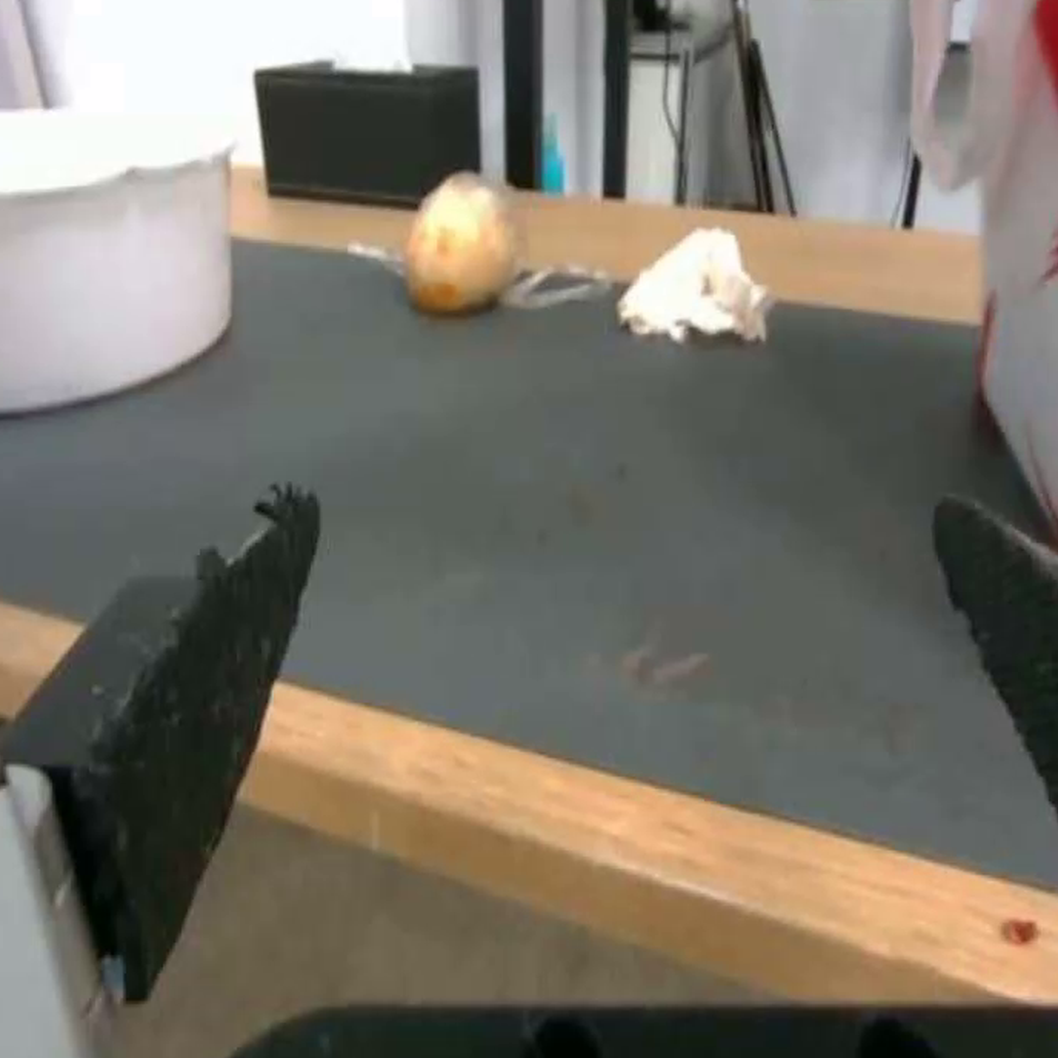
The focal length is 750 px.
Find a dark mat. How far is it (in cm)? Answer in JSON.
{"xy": [522, 472], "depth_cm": 36.4}
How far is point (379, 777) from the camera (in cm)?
23.7
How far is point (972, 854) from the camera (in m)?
0.219
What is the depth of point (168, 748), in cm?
8.1
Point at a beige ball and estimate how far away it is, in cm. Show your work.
Pixel: (457, 243)
Edge pixels: (405, 243), (517, 243)
Span in the image = 517 - 405 = 112 px
True span ≈ 7.8 cm
Depth = focal length × true span / span in the image = 750 × 7.8 / 112 = 52.2 cm
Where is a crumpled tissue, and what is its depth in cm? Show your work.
Pixel: (697, 286)
Edge pixels: (629, 286), (758, 283)
Span in the image = √((758 - 629)² + (286 - 283)²) = 129 px
True span ≈ 8.7 cm
Depth = focal length × true span / span in the image = 750 × 8.7 / 129 = 50.6 cm
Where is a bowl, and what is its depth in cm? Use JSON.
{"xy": [17, 257], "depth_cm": 36.2}
